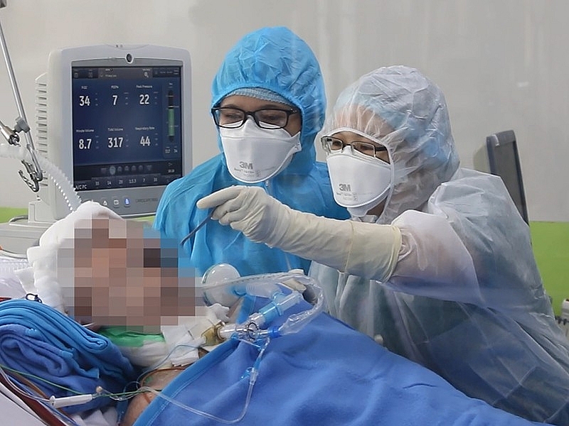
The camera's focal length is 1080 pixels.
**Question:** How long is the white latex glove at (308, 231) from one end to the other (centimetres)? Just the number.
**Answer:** 28.6

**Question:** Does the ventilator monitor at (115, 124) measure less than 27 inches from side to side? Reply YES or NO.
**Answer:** YES

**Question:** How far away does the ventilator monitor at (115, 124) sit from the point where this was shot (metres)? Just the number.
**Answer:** 2.028

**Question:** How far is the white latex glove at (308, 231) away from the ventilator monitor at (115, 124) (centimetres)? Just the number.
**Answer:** 67.4

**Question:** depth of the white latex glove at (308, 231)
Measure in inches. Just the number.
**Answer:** 58.5

